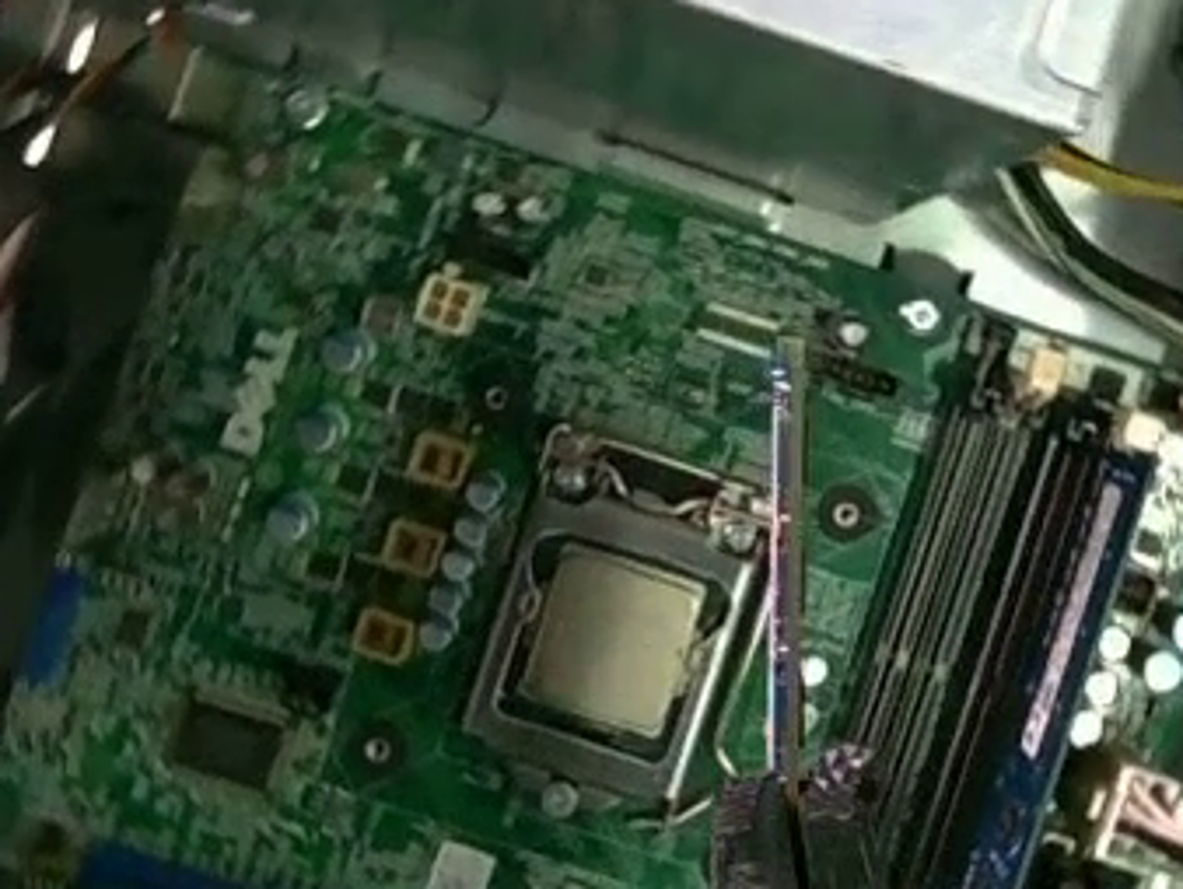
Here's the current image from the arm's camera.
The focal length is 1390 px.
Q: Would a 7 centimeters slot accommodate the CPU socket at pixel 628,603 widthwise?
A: yes
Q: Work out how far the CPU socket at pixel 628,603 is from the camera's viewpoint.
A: I'd estimate 277 millimeters.
